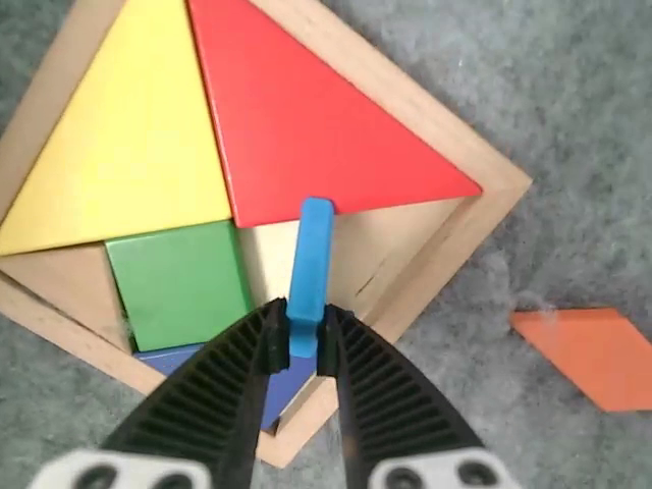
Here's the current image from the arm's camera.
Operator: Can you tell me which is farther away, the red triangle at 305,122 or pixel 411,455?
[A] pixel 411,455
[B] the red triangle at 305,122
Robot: B
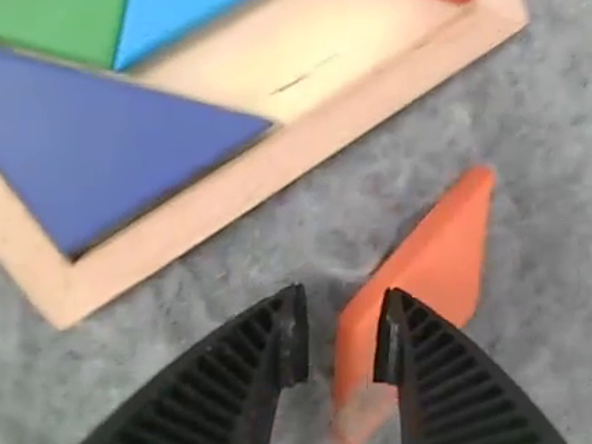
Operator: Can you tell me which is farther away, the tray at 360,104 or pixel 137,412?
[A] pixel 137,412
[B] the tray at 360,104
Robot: B
